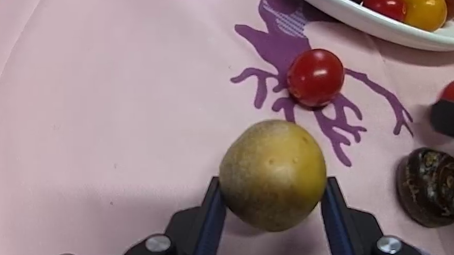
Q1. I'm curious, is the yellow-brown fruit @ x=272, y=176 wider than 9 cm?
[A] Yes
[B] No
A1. B

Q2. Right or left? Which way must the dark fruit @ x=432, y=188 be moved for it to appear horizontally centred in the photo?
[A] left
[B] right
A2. A

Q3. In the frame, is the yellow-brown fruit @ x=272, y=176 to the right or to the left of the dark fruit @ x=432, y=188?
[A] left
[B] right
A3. A

